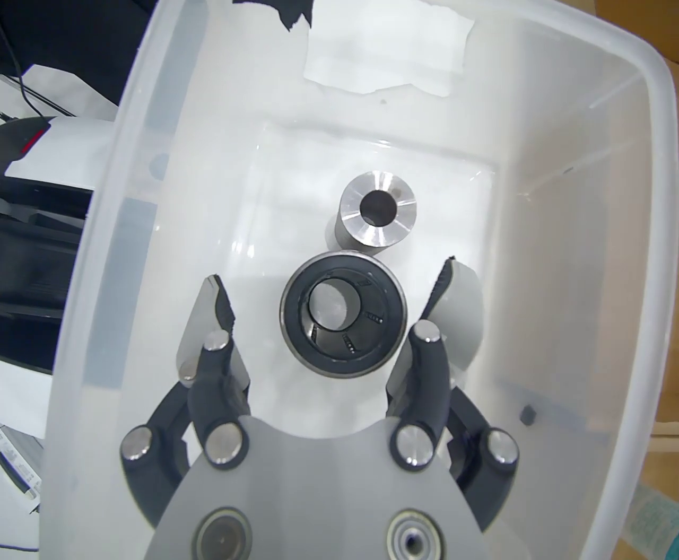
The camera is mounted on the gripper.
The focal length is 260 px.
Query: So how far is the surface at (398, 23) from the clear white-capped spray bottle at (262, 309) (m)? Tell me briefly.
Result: There isn't a clear white-capped spray bottle in this view.
